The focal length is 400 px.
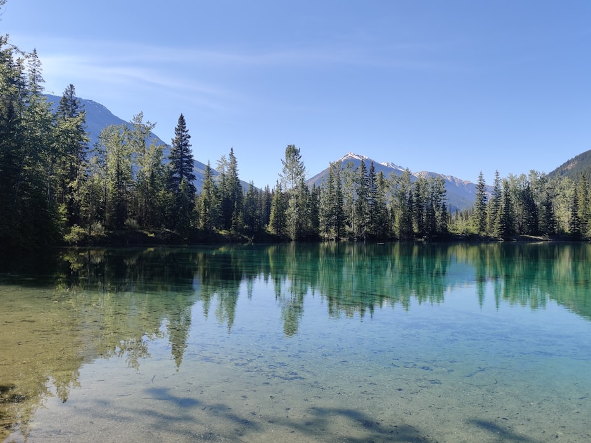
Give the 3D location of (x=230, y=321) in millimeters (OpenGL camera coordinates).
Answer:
(-2097, -3255, -12906)

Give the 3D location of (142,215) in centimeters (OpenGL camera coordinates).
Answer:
(-2327, 85, -6074)

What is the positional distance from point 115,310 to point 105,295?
11.7ft

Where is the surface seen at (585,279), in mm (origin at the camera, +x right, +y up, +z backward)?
(18209, -3625, -24741)

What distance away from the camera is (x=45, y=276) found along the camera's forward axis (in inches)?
846

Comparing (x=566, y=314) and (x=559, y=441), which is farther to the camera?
(x=566, y=314)

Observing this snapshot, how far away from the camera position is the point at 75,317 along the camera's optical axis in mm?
12268

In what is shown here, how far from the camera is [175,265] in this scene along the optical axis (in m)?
29.5

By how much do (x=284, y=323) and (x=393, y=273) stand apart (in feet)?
54.1

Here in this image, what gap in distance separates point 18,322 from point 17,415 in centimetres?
656

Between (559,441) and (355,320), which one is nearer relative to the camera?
(559,441)

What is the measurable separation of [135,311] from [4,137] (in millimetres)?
27640

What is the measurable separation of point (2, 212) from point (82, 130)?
24.6 metres

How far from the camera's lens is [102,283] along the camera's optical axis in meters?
19.8

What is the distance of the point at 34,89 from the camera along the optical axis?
131 ft

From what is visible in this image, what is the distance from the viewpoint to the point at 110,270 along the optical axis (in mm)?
25384

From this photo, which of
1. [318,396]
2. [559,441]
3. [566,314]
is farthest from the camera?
[566,314]

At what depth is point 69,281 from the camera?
65.1 ft

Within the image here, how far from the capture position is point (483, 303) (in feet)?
55.8

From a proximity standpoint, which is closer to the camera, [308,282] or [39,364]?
[39,364]

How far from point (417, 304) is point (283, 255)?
2913 centimetres

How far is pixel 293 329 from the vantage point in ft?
39.7

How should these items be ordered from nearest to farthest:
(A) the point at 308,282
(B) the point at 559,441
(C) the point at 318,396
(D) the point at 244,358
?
(B) the point at 559,441, (C) the point at 318,396, (D) the point at 244,358, (A) the point at 308,282
